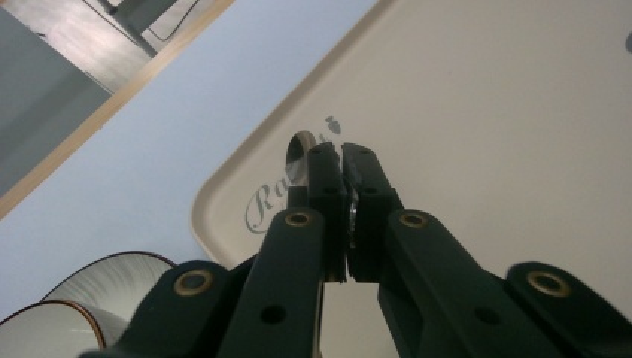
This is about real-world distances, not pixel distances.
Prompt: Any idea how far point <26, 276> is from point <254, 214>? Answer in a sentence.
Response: Measured point to point, point <26, 276> and point <254, 214> are 23.4 cm apart.

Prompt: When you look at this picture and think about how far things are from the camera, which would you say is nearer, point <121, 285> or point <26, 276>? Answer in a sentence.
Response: In the comparison between point <121, 285> and point <26, 276>, the closer to the camera is point <121, 285>.

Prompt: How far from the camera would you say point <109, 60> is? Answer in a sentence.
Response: From the viewpoint of this photo, point <109, 60> is 219.0 cm away.

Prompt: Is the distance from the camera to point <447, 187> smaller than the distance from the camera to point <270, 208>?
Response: yep

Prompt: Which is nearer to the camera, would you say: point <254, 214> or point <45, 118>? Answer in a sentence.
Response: Between point <45, 118> and point <254, 214>, the nearer to the camera turns out to be point <254, 214>.

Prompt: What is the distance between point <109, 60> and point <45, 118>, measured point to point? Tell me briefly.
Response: The Euclidean distance from point <109, 60> to point <45, 118> measures 101.1 cm.

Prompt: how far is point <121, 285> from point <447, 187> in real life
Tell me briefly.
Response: The straight-line distance between point <447, 187> and point <121, 285> is 22.1 cm.

